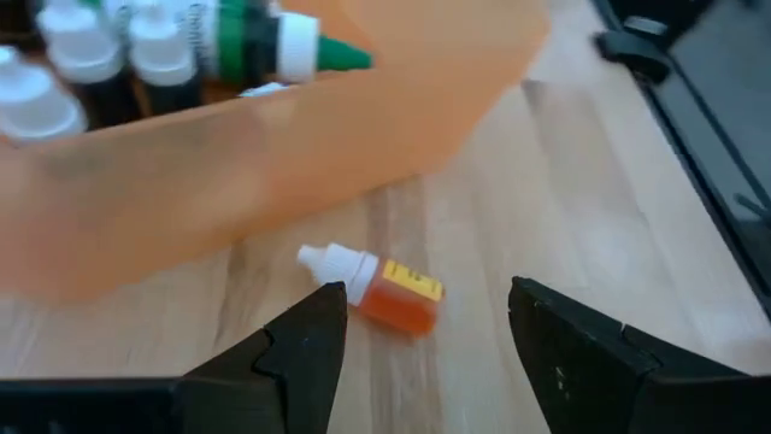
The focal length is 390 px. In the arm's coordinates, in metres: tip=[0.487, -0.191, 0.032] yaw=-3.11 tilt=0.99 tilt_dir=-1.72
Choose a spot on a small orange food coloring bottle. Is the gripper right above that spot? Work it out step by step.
Small orange food coloring bottle: pixel (396, 295)
Where the gripper would land: (404, 314)
Gap right in the picture: about -0.003 m
Gap up in the picture: about 0.005 m
Picture right, in the arm's axes = (cos(yaw), sin(yaw)) = (cos(-3.11), sin(-3.11)) = (-1.000, -0.032)
Picture up, in the arm's axes = (-sin(yaw), cos(yaw)) = (0.032, -1.000)
Move = gap right * picture right + gap up * picture up = -0.003 * (-1.000, -0.032) + 0.005 * (0.032, -1.000) = (0.003, -0.005) m
Goal = tip + move = (0.487, -0.191) + (0.003, -0.005) = (0.490, -0.196) m
Length of the move = sqrt(0.003^2 + (-0.005)^2) = 0.006 m
Lined up (within 0.02 m)? 0.006 < 0.02, so yes
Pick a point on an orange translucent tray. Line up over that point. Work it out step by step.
Orange translucent tray: pixel (302, 145)
Where the gripper would land: (404, 314)
Gap right in the picture: about -0.039 m
Gap up in the picture: about 0.033 m
Picture right, in the arm's axes = (cos(yaw), sin(yaw)) = (cos(-3.11), sin(-3.11)) = (-1.000, -0.032)
Picture up, in the arm's axes = (-sin(yaw), cos(yaw)) = (0.032, -1.000)
Move = gap right * picture right + gap up * picture up = -0.039 * (-1.000, -0.032) + 0.033 * (0.032, -1.000) = (0.040, -0.032) m
Goal = tip + move = (0.487, -0.191) + (0.040, -0.032) = (0.527, -0.223) m
Length of the move = sqrt(0.040^2 + (-0.032)^2) = 0.051 m
Already lined up (within 0.02 m)? 0.051 >= 0.02, so no
